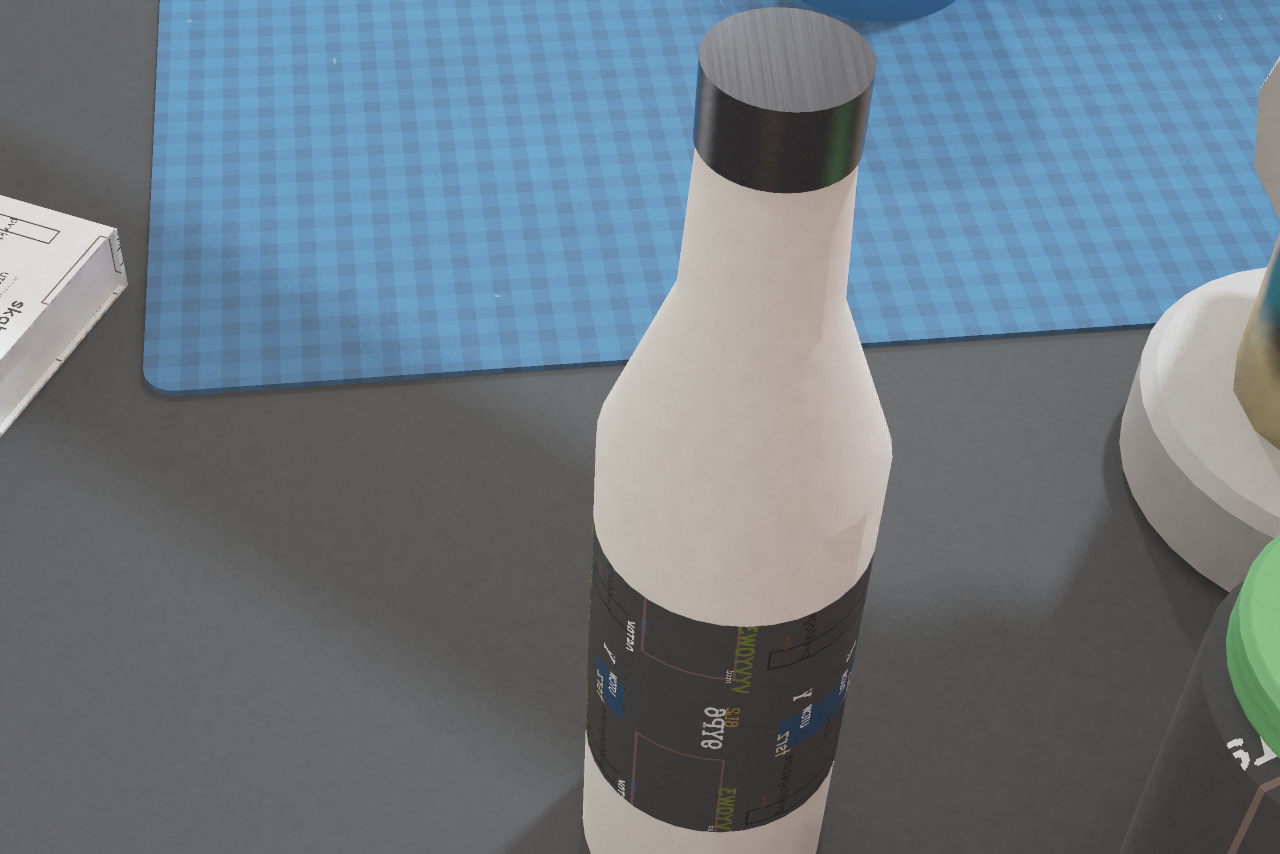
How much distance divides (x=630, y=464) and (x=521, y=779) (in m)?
0.15

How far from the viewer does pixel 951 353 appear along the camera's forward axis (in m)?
0.62

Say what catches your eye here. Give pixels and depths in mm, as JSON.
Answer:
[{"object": "bottle", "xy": [740, 471], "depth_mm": 372}]

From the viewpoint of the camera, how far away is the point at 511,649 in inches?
21.02

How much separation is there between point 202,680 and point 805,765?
172mm

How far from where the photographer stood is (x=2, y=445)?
0.58 m

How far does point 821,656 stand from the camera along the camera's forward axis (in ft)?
1.36

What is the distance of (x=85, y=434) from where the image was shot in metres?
0.58

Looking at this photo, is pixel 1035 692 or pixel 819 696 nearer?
pixel 819 696

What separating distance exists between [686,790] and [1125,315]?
0.27 meters

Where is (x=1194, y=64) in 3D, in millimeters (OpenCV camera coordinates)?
(205, -134, 732)

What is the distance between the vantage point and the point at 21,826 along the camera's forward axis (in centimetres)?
49.0

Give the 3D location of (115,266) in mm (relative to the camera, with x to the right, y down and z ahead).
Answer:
(-164, -50, 621)

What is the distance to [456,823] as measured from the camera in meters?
0.49

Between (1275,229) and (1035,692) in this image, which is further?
(1275,229)

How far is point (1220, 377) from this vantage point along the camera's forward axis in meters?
0.57

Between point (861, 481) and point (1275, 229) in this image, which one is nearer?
point (861, 481)

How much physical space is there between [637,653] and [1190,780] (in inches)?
4.85
